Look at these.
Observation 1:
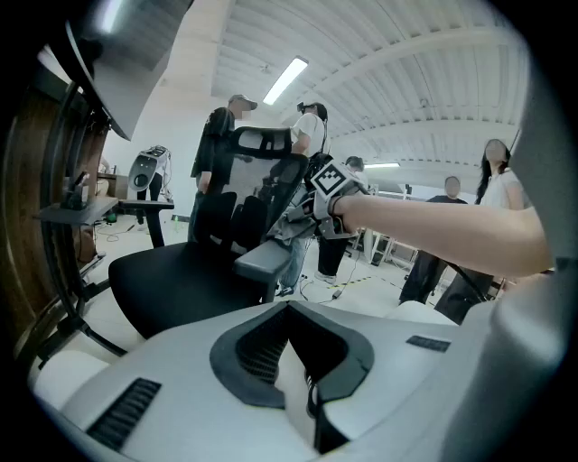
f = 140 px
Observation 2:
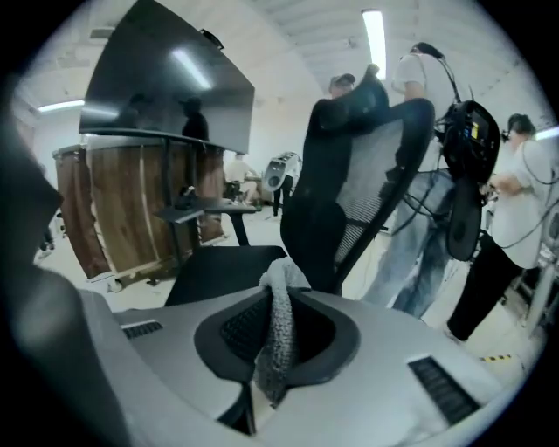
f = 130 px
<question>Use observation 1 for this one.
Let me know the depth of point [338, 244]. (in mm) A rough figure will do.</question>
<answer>approximately 1460 millimetres</answer>
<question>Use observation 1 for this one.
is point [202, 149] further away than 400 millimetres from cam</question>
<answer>yes</answer>
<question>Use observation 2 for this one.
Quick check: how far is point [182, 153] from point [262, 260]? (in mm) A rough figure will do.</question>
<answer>approximately 889 millimetres</answer>
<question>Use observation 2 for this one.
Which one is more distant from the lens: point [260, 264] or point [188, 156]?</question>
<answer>point [188, 156]</answer>
